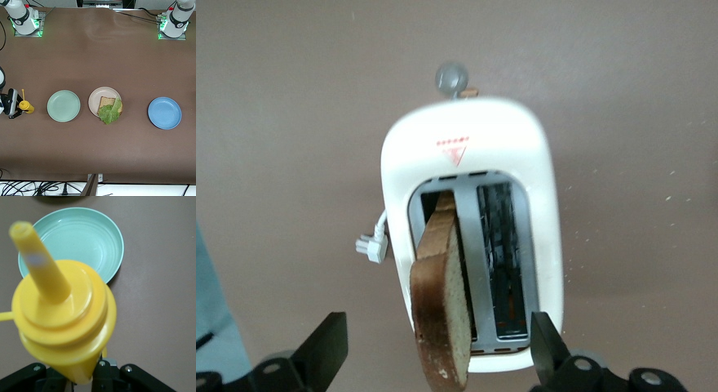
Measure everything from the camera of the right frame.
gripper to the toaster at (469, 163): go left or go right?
right
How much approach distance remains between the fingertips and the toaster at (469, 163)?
5.9 cm
